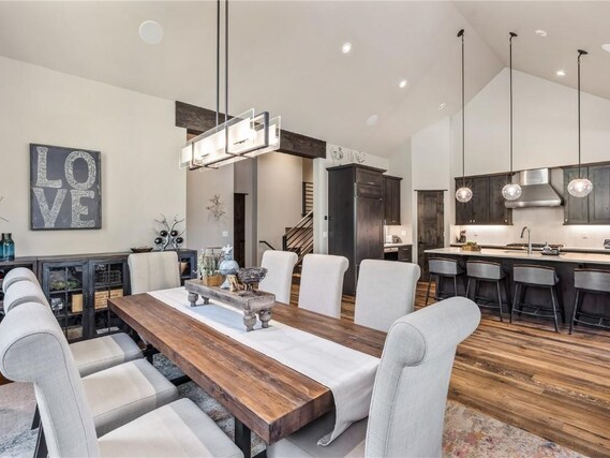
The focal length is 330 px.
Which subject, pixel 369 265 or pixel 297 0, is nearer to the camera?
pixel 369 265

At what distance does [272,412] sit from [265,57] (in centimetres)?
415

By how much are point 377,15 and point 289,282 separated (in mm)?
3635

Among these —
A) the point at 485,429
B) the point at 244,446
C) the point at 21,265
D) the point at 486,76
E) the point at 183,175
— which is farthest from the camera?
the point at 486,76

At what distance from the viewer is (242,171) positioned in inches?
320

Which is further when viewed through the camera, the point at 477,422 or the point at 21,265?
the point at 21,265

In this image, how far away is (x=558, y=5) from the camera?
146 inches

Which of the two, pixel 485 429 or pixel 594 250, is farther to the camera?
pixel 594 250

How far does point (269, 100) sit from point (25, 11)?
109 inches

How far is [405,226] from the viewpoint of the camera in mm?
7850

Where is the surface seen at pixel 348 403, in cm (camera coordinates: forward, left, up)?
(127, -17, -68)

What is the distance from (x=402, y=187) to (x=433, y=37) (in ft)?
11.3

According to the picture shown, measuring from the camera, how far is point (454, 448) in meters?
2.02

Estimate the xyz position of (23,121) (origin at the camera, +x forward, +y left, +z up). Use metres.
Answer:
(3.29, 2.86, 1.09)

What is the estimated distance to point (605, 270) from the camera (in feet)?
12.9

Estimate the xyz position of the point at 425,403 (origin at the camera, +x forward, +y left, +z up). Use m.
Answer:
(1.15, -0.42, -0.61)

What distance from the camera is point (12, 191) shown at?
127 inches

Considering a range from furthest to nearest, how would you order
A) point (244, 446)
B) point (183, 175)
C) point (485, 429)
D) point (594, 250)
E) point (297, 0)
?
point (594, 250) > point (183, 175) > point (297, 0) > point (485, 429) > point (244, 446)

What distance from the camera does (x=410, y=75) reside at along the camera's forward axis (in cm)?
571

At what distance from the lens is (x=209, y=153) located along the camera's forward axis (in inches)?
101

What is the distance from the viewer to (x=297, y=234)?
8748 millimetres

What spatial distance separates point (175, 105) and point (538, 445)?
488 centimetres

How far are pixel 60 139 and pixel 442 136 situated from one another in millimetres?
7452
